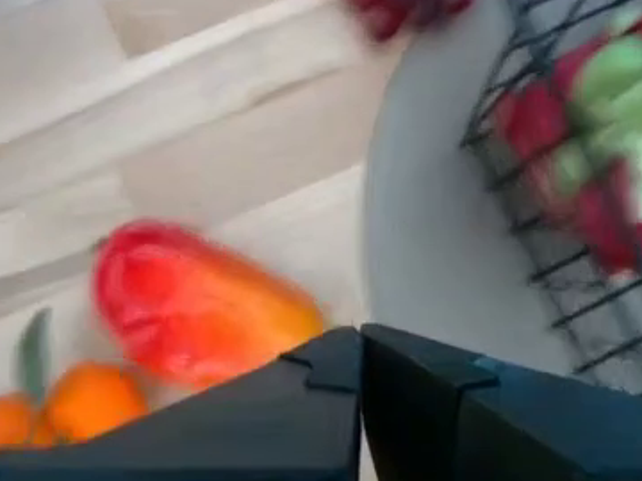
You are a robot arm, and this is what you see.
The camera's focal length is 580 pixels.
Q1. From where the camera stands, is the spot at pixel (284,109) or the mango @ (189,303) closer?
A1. Closer: the mango @ (189,303)

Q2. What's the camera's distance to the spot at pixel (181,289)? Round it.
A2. The depth is 9 inches.

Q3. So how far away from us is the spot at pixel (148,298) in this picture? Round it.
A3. Estimated at 9 inches.

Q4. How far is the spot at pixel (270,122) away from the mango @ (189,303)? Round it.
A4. They're about 4 inches apart.

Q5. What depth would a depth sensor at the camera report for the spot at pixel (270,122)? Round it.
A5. I'd say 12 inches.

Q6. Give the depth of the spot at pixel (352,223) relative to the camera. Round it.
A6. Close to 11 inches.

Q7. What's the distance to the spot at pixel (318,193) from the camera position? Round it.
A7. Approximately 11 inches.

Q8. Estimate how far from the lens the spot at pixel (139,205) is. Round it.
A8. Maybe 11 inches.

